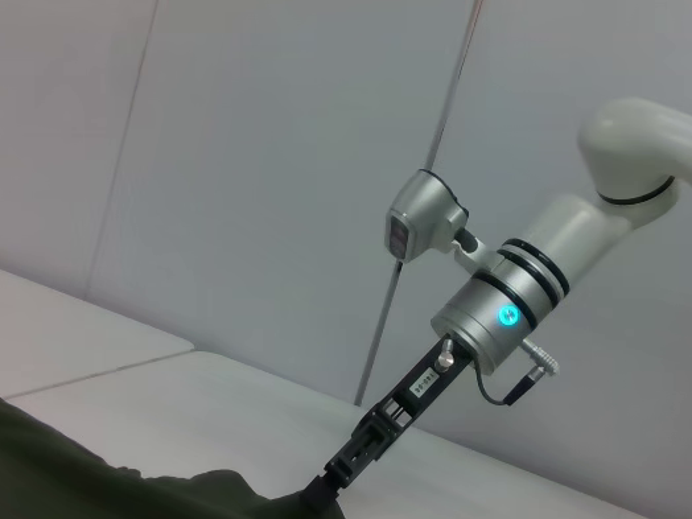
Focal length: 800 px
### Length of the straight line joining the spot at [447, 104] and the pale wall at pixel [226, 147]? Answer in centimetres.
24.7

### What's the camera's distance to the spot at [258, 0]? Answer in centimetres.
87.5

### Taking depth into account, what's the distance between the spot at [119, 462] and the spot at [289, 244]? Answer in centimetres.
37.6

### quick q: the pale wall at pixel [226, 147] under 60 cm from the cam? (yes/no)
no

### Quick check: how far is the spot at [258, 0] from the spot at [605, 478]? Answer in centimetres.
61.1

